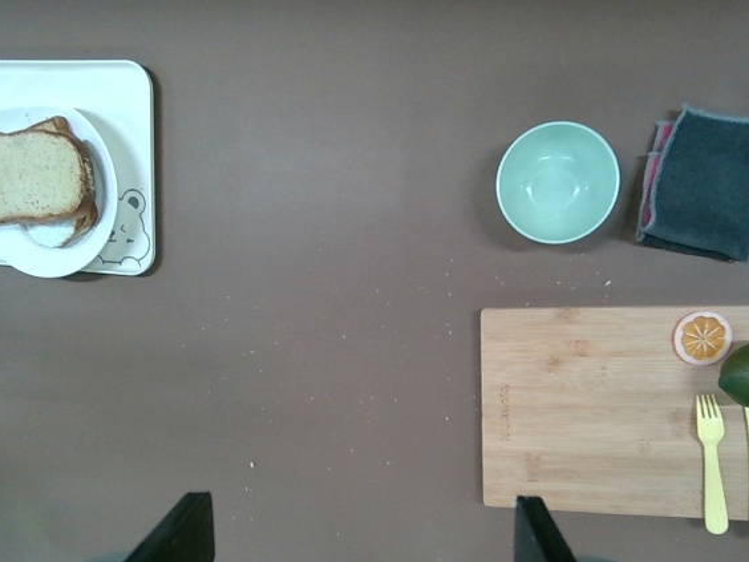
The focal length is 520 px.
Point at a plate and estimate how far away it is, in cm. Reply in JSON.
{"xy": [37, 259], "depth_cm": 69.0}
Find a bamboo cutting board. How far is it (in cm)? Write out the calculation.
Location: (590, 392)
Edge pixels: (642, 307), (642, 514)
Size in the image = 514 − 307 = 207 px
Real size ≈ 23.7 cm
Distance from the camera = focal length × real size / size in the image = 520 × 23.7 / 207 = 59.5 cm
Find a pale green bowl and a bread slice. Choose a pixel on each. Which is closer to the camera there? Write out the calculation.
Pale green bowl: at (557, 173), depth ≈ 54.7 cm
Bread slice: at (35, 169), depth ≈ 64.0 cm
Compare the depths: 54.7 < 64.0
Answer: pale green bowl
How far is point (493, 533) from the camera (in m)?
0.634
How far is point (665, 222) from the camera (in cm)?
51.4
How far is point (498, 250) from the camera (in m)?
0.587
